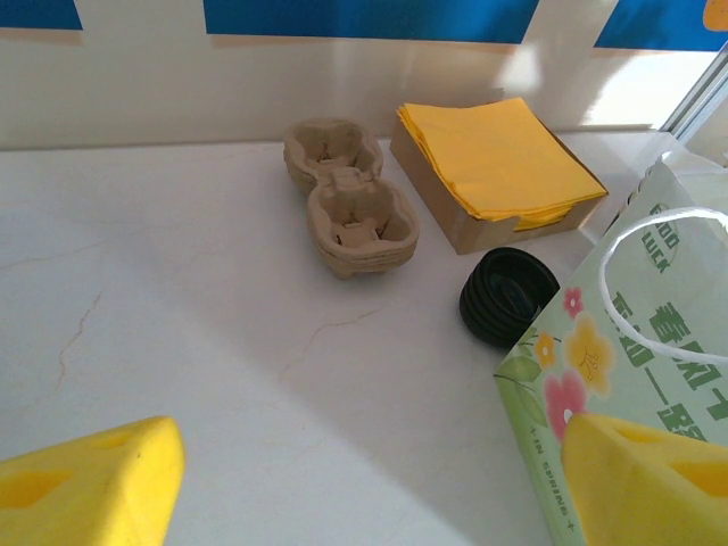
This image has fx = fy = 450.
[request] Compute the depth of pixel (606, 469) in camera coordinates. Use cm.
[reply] About 7.8 cm
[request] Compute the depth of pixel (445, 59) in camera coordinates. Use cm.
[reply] About 60.7 cm
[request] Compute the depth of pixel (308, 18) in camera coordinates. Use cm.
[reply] About 51.8 cm
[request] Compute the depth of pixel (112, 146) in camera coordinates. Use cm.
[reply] About 56.9 cm
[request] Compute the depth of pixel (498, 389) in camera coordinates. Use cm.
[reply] About 42.5 cm
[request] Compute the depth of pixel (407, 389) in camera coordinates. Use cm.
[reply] About 41.1 cm
